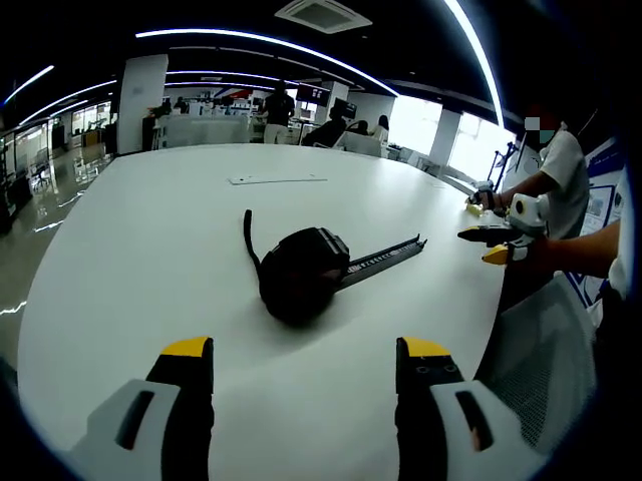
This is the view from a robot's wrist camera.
Query: At what distance from the camera does the point at (314, 74) appear (centimeters)? Leave out the unit.
Result: 527.4
Query: Give me the depth of the point at (153, 156). (in centimeters) Leave out the unit.
Result: 61.8
Query: What's the distance from my viewpoint to the point at (285, 388) (centimeters)? Leave out the unit.
Result: 14.5
Query: Report the depth value at the point at (275, 156). (in centimeters) Leave out the unit.
Result: 80.7
Query: Which of the point at (491, 256) and the point at (222, 326) is the camera farther from?
Result: point at (491, 256)
